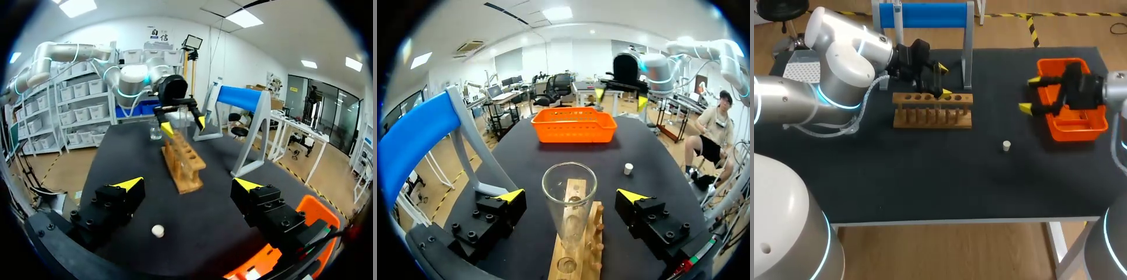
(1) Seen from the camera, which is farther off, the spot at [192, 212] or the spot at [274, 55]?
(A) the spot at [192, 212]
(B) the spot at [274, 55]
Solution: B
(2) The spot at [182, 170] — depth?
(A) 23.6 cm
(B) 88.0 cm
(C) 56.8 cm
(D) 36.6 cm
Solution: D
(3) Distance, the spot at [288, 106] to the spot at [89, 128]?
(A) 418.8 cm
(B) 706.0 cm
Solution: B
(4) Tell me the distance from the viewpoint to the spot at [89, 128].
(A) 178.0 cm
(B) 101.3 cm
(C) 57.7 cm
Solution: A
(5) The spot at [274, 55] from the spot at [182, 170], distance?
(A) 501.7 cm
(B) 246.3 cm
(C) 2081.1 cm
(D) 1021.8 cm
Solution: A
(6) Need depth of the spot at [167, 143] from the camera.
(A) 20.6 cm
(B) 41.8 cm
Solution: B
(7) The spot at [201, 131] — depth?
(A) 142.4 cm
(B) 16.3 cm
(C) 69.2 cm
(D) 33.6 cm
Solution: C
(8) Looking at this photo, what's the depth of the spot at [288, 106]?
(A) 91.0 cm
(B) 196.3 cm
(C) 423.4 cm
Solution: C
